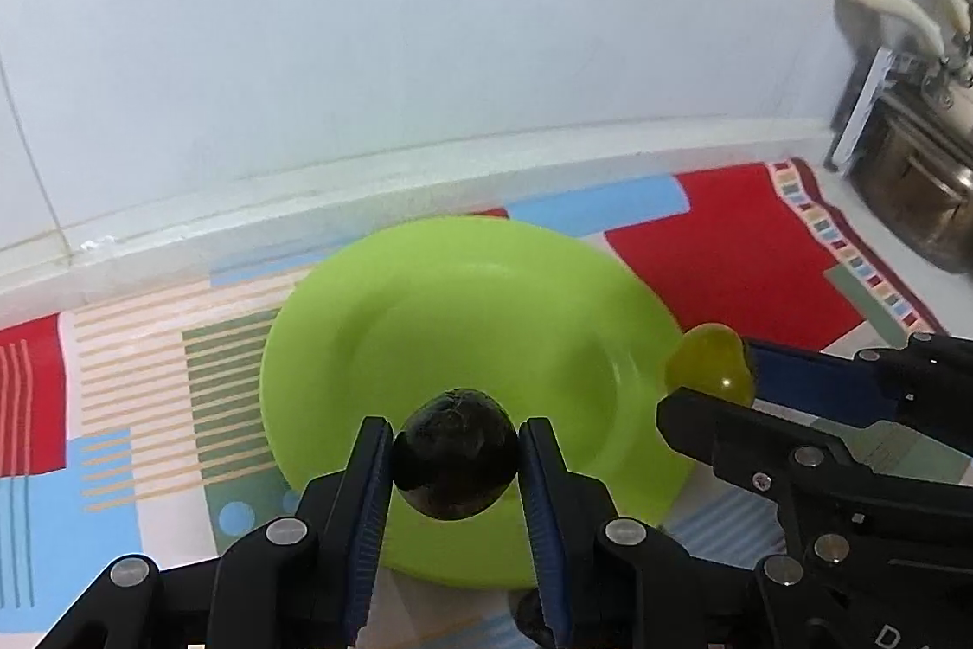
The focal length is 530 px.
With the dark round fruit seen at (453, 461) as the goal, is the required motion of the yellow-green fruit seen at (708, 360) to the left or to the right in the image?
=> left
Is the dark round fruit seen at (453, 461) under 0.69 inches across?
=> nope
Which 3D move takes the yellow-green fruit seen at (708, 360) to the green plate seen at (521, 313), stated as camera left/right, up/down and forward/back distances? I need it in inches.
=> 1.3 inches to the left, 0.3 inches up, 6.4 inches forward
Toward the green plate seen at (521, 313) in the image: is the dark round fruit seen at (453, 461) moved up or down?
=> up
